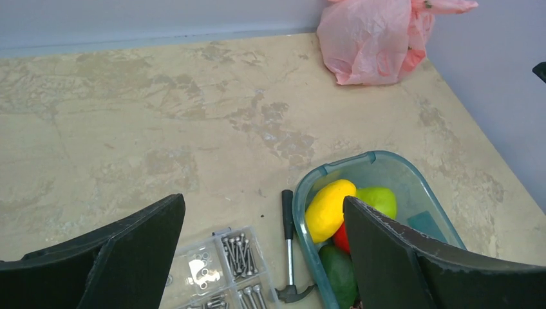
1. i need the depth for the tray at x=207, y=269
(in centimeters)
Around 37cm
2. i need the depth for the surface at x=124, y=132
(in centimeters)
Around 43cm
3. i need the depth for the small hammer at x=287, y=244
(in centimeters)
Around 42cm
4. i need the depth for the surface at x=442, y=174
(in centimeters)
Around 60cm
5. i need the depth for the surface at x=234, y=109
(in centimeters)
Around 51cm
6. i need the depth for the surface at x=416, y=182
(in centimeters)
Around 46cm
